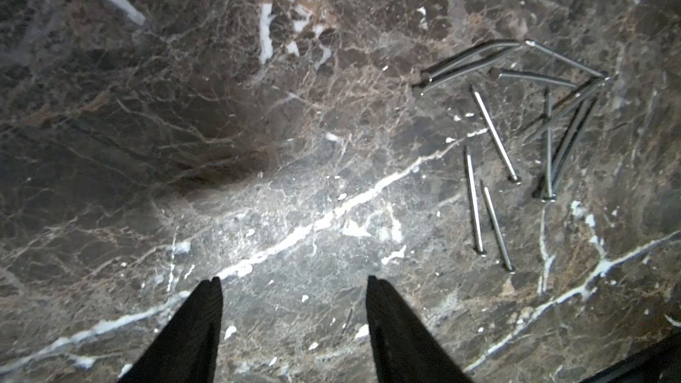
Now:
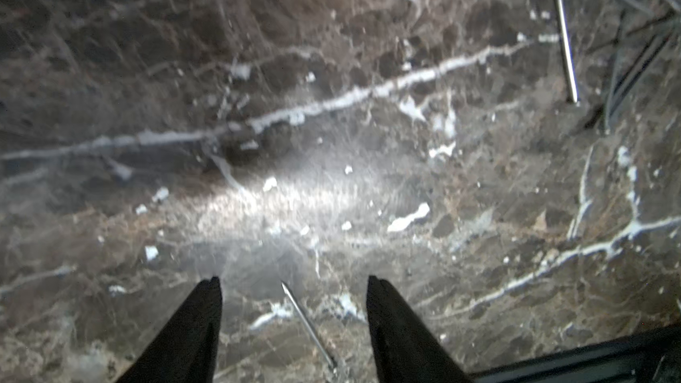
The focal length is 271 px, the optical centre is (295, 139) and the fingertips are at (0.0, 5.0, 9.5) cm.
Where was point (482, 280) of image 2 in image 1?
[461, 354]
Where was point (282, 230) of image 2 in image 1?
[251, 367]
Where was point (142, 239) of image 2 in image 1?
out of view
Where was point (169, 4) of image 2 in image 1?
[102, 212]
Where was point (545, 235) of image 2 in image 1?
[515, 297]
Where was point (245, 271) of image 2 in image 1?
out of view
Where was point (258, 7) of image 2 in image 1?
[187, 190]
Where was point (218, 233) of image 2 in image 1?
out of view
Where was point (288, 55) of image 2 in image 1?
[224, 221]
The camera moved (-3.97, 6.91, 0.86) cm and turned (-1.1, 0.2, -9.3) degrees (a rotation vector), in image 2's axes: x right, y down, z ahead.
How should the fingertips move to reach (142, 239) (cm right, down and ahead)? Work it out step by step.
Match in image 1: out of view, so can't triangulate
Estimated depth ≈ 13.8 cm
Right of the camera ≈ -7.8 cm
Down from the camera ≈ 4.8 cm
Offset = (right, down, depth) - fingertips = (-7.8, 4.8, 13.8) - (0.0, 5.0, 9.5) = (-7.8, -0.2, 4.3) cm
Between the fingers? no
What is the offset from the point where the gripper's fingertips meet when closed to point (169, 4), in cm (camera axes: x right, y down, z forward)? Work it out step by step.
Match in image 1: (102, 212)
Lens distortion: small
Corrected for the turn = (102, 212) rotated by (1.1, -0.2, 9.3) degrees = (92, 175)
Disparity in y = 175 - 4 = 171 px
Pixels from centre = 175 - 139 = 36 px
Depth = (focal length · move down - pixels from centre · move ahead) / disparity = (271 · 6.91 - 36 · 0.86) / 171 = (1872.61 - 30.96) / 171 = 1841.65 / 171 = 10.8 cm
Right of the camera ≈ -5.0 cm
Down from the camera ≈ -5.0 cm
Offset = (right, down, depth) - fingertips = (-5.0, -5.0, 10.8) - (0.0, 5.0, 9.5) = (-5.0, -10.0, 1.3) cm
Between the fingers? no
